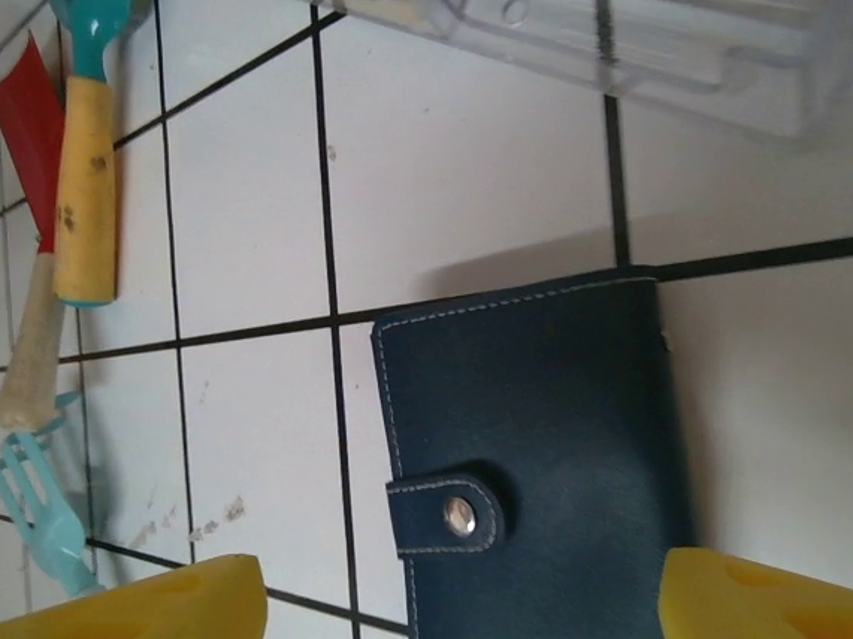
Prompt: Distance from the wooden handle @ (85, 247) to the wallet @ (537, 493)? (Unit: m)
Response: 0.244 metres

Prompt: How long is the wooden handle @ (85, 247) in reality? (Unit: m)
Response: 0.101 metres

Prompt: From the camera, how far is the wallet? (Unit: m)
Response: 0.134 metres

Prompt: how far away is the wooden handle @ (85, 247) from the camera in this shot
(Unit: m)
Response: 0.268 metres

